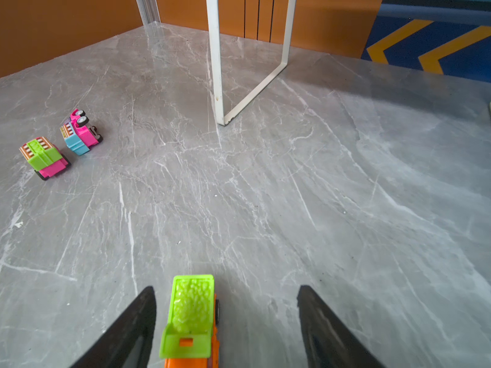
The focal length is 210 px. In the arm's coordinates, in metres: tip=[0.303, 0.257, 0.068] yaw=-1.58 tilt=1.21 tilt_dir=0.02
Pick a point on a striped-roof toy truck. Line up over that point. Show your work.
Striped-roof toy truck: at (42, 155)
Where the gripper would land: (229, 321)
Gap right in the picture ≈ -0.182 m
Gap up in the picture ≈ 0.127 m
Picture right, in the arm's axes = (cos(yaw), sin(yaw)) = (cos(-1.58), sin(-1.58)) = (-0.009, -1.000)
Picture up, in the arm's axes = (-sin(yaw), cos(yaw)) = (1.000, -0.009)
Move = gap right × picture right + gap up × picture up = -0.182 × (-0.009, -1.000) + 0.127 × (1.000, -0.009) = (0.129, 0.181) m
Target = tip + move = (0.303, 0.257) + (0.129, 0.181) = (0.432, 0.438) m
Length of the move = √(0.129² + 0.181²) = 0.222 m
Already lined up (within 0.02 m)? 0.222 ≥ 0.02, so no
